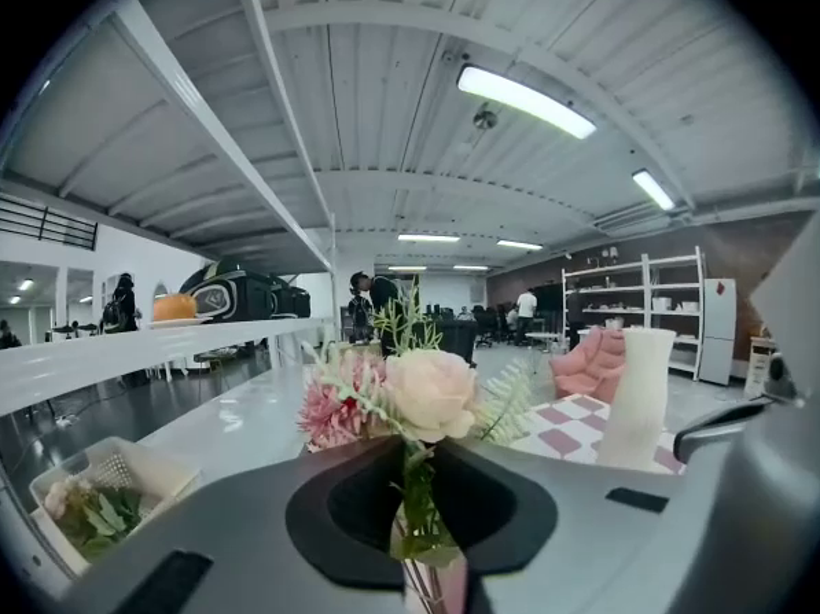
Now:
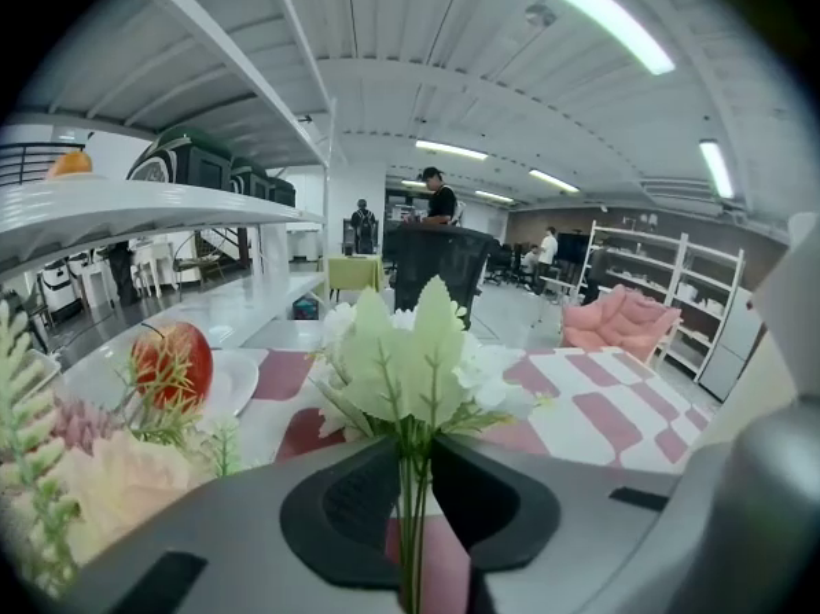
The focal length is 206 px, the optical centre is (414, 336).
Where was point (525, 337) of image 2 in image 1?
[524, 390]
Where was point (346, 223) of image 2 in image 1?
[343, 310]
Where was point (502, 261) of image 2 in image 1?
[489, 324]
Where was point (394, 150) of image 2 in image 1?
[380, 242]
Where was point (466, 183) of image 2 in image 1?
[444, 261]
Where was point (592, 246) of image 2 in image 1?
[567, 292]
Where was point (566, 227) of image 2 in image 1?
[539, 280]
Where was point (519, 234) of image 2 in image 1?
[499, 295]
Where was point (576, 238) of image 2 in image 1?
[551, 288]
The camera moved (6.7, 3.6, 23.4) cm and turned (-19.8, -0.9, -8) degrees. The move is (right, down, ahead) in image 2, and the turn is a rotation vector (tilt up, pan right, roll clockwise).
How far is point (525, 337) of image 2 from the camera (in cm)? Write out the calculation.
Same point in image 1: (524, 390)
Lens distortion: too large to triangulate
Depth ≈ 229.7 cm
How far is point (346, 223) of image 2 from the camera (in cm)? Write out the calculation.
Same point in image 1: (343, 310)
Lens distortion: too large to triangulate
Depth ≈ 425.1 cm
